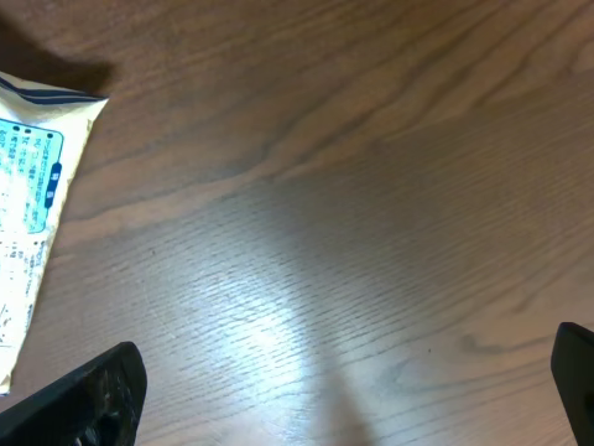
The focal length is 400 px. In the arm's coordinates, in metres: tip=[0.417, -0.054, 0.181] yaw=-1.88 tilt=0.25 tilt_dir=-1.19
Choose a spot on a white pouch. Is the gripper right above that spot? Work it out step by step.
White pouch: at (16, 122)
Where the gripper would land: (285, 199)
Gap right in the picture: about -0.132 m
Gap up in the picture: about 0.053 m
Picture right, in the arm's axes = (cos(yaw), sin(yaw)) = (cos(-1.88), sin(-1.88)) = (-0.304, -0.953)
Picture up, in the arm's axes = (-sin(yaw), cos(yaw)) = (0.953, -0.304)
Move = gap right * picture right + gap up * picture up = -0.132 * (-0.304, -0.953) + 0.053 * (0.953, -0.304) = (0.091, 0.110) m
Target = tip + move = (0.417, -0.054) + (0.091, 0.110) = (0.508, 0.056) m
Distance to move = sqrt(0.091^2 + 0.110^2) = 0.143 m
Lined up (within 0.02 m)? 0.143 >= 0.02, so no
